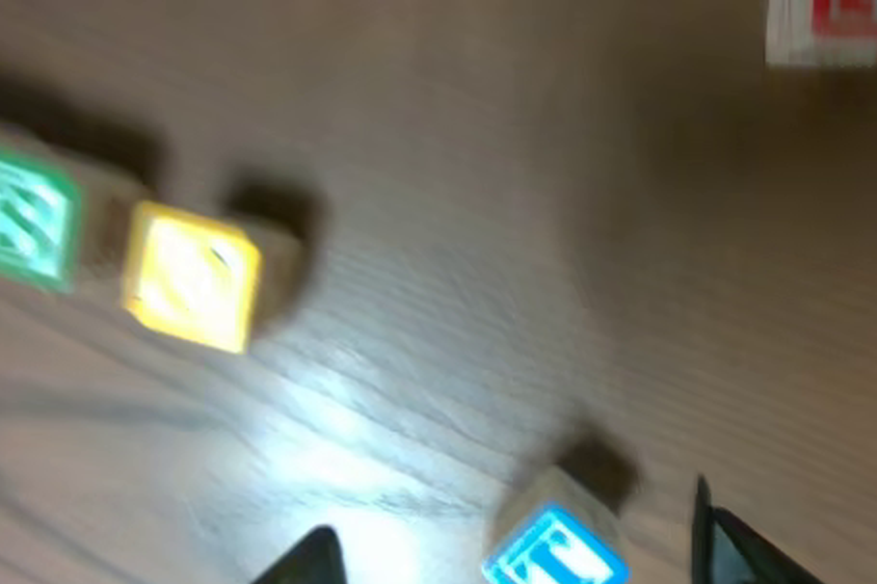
[request] Suppose the yellow cube seen at <193, 261> slid a tiny bit right within the picture. Would its on-screen distance from the green cube seen at <22, 195> grow?
[reply] Yes
[request] Relative to the green cube seen at <22, 195>, is steering to the left a move away from or toward it?
[reply] Toward
[request] To slide the yellow cube seen at <193, 261> to the nearest side edge of the photo, which way should it move, right or left?
[reply] Left
